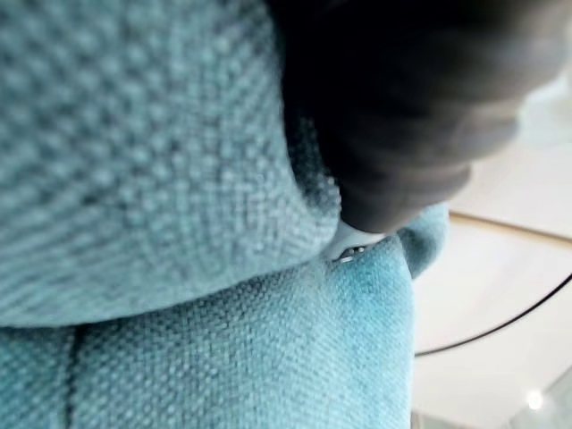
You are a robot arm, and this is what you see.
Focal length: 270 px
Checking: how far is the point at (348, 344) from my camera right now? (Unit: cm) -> 9
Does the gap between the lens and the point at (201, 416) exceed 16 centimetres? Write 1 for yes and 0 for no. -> 0
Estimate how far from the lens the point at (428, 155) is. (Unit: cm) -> 6
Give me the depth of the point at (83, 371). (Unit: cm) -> 6
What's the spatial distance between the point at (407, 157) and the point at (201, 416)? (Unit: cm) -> 8
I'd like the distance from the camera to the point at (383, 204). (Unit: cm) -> 7
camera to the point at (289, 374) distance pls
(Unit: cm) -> 8
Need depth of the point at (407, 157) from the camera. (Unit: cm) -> 6
